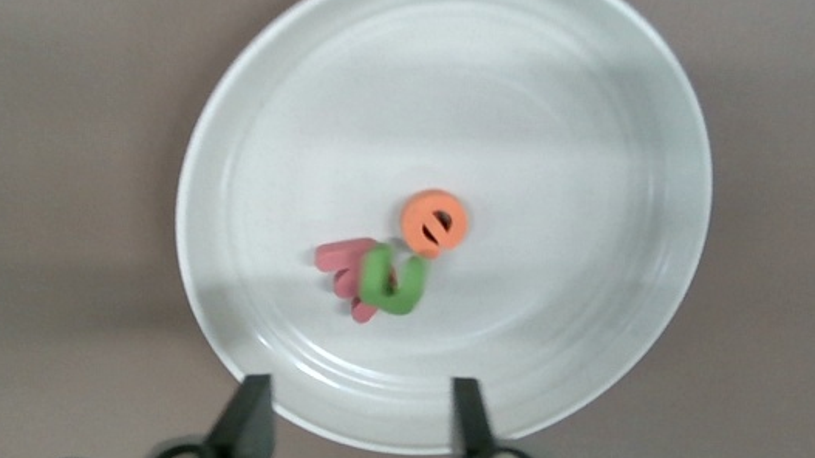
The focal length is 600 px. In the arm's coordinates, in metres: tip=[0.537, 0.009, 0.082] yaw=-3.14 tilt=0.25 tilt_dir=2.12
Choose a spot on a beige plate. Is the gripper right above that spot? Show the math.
Beige plate: at (525, 67)
Where the gripper would land: (349, 283)
Offset right in the picture ≈ 0.068 m
Offset up in the picture ≈ 0.082 m
Picture right, in the arm's axes = (cos(yaw), sin(yaw)) = (cos(-3.14), sin(-3.14)) = (-1.000, -0.002)
Picture up, in the arm's axes = (-sin(yaw), cos(yaw)) = (0.002, -1.000)
Move = offset right × picture right + offset up × picture up = 0.068 × (-1.000, -0.002) + 0.082 × (0.002, -1.000) = (-0.068, -0.082) m
Goal = tip + move = (0.537, 0.009) + (-0.068, -0.082) = (0.469, -0.073) m
Distance to move = √((-0.068)² + (-0.082)²) = 0.107 m
Lined up (within 0.02 m)? 0.107 ≥ 0.02, so no
